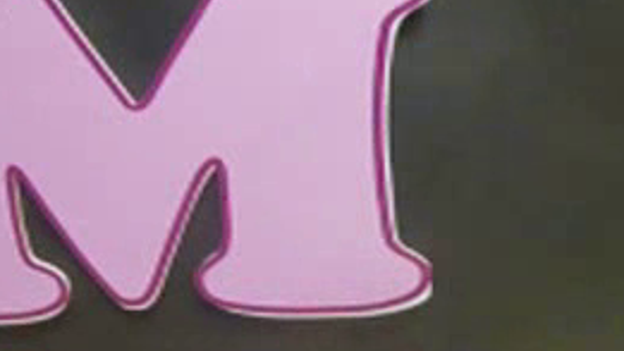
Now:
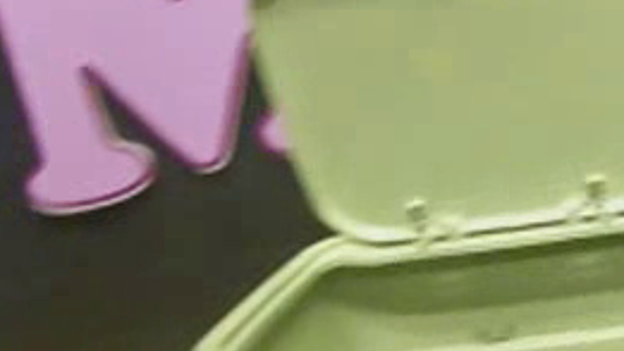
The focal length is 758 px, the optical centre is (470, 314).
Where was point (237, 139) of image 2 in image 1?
[169, 281]
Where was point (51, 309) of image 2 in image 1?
out of view
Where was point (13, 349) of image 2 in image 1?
out of view
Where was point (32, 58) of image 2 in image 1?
out of view
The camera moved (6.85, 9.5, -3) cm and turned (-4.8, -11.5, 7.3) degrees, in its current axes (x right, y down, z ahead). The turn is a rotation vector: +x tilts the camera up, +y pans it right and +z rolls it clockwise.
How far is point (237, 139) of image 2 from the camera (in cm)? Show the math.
In image 1: (169, 281)
Lens distortion: too large to triangulate
Depth ≈ 53.4 cm
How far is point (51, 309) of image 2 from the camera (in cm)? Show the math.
In image 1: out of view, so can't triangulate
Depth ≈ 62.1 cm
